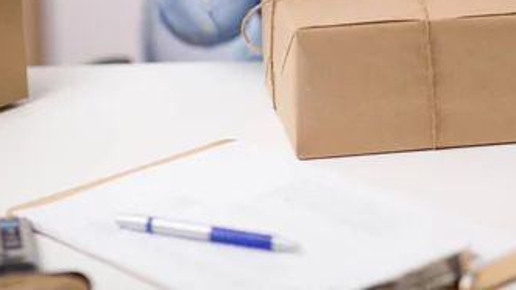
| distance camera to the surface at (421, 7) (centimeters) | 157 |
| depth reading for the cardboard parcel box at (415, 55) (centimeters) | 155 |
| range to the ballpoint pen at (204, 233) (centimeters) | 141 |
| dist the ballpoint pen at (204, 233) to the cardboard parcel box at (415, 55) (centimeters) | 25 |
